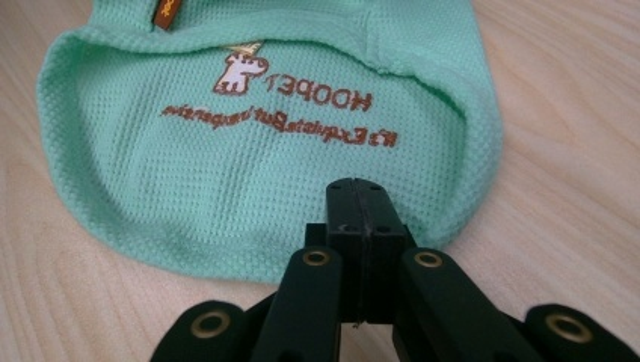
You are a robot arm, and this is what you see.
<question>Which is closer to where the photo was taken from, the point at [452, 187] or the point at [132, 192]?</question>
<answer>The point at [452, 187] is the nearer one.</answer>
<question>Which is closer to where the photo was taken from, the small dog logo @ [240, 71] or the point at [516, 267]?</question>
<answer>The point at [516, 267] is the nearer one.</answer>
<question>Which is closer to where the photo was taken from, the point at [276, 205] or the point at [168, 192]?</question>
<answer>The point at [276, 205] is the nearer one.</answer>
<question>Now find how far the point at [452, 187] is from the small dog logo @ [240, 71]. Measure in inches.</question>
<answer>I'd say 3.8 in.</answer>
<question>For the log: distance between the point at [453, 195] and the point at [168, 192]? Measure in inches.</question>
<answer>Looks like 4.0 in.</answer>
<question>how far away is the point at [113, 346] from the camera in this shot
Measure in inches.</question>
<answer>Close to 4.3 in.</answer>
